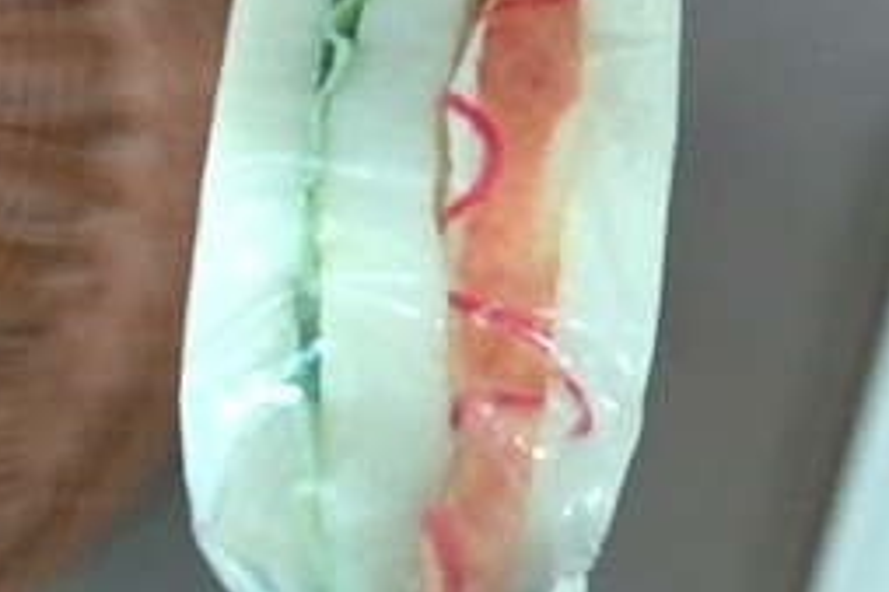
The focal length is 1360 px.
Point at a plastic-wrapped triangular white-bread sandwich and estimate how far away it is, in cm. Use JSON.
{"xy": [421, 313], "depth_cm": 12.0}
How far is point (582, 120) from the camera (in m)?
0.127
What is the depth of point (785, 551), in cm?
36.2
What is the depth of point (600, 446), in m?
0.119
